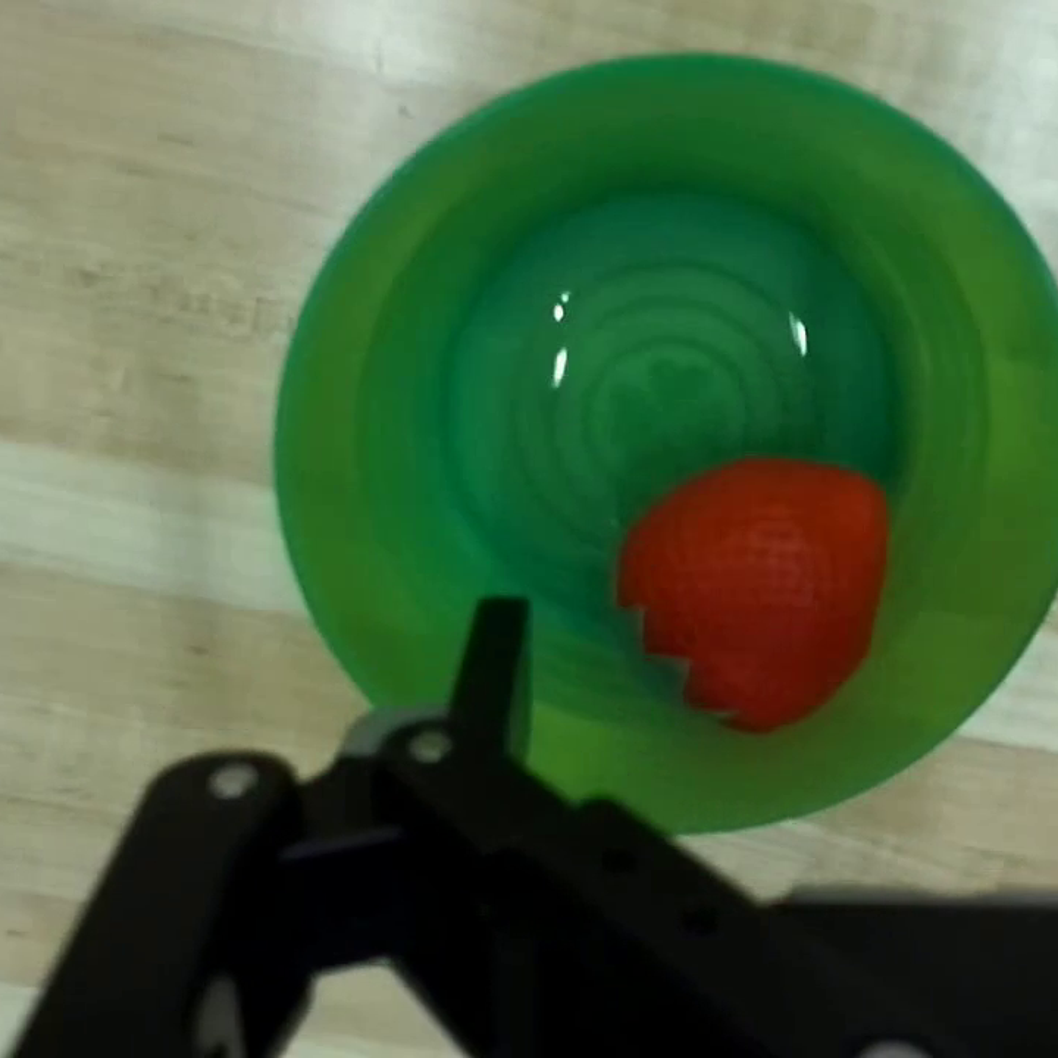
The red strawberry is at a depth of 16.9 cm.
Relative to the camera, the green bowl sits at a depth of 19.4 cm.
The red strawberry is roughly 4.3 cm across.
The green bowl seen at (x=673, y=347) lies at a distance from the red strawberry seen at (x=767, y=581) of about 5.0 cm.
